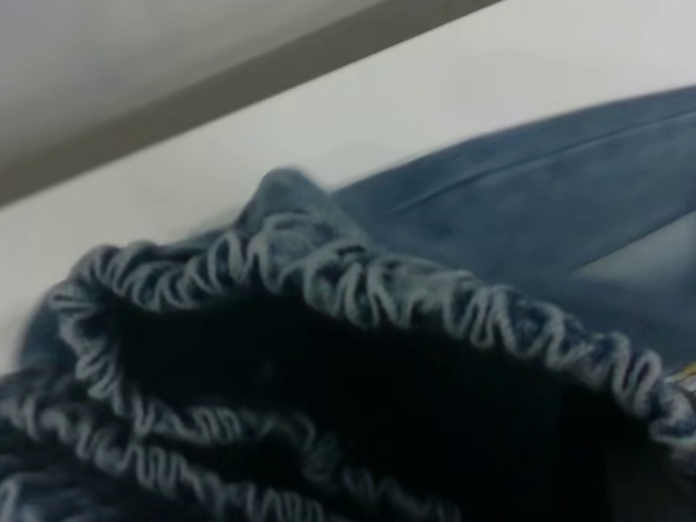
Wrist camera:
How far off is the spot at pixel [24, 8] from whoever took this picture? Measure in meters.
0.311 m
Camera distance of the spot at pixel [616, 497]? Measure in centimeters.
9.2 cm
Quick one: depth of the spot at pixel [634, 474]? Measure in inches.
3.8 in
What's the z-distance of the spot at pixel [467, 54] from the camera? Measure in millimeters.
297 mm
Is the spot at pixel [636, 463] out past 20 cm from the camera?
nope
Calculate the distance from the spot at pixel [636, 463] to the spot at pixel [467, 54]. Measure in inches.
8.9 in
